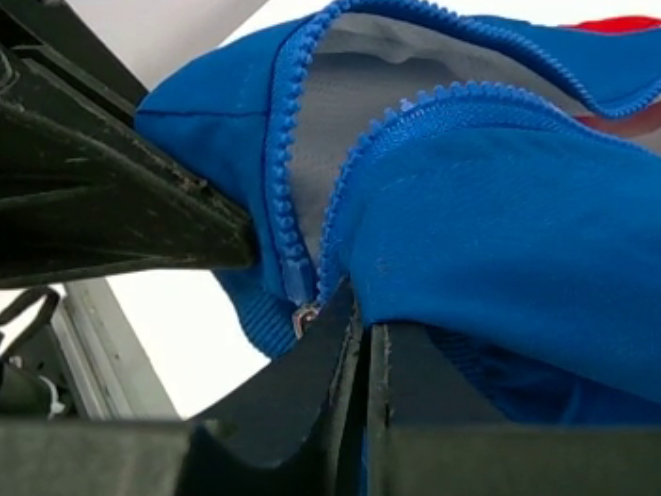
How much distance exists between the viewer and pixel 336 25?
0.163 metres

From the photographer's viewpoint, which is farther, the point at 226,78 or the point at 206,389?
the point at 206,389

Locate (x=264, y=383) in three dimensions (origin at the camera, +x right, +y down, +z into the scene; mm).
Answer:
(-8, 16, 92)

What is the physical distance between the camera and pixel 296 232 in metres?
0.161

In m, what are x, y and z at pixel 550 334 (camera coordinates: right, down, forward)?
(0.036, 0.014, 0.119)

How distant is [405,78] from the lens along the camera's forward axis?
0.177 metres

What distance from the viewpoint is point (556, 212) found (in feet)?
0.411

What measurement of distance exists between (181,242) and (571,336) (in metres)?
0.100

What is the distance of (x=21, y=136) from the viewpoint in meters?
0.179

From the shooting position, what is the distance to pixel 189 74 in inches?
6.66

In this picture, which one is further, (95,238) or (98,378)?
(98,378)

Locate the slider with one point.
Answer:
(304, 310)

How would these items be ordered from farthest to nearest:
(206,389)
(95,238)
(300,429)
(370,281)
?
(206,389)
(95,238)
(370,281)
(300,429)

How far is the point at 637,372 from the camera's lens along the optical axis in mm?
123

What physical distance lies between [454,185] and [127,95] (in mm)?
94

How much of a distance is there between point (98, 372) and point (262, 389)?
518 millimetres

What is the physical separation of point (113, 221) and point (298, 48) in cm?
6.7

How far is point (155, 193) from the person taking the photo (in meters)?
0.175
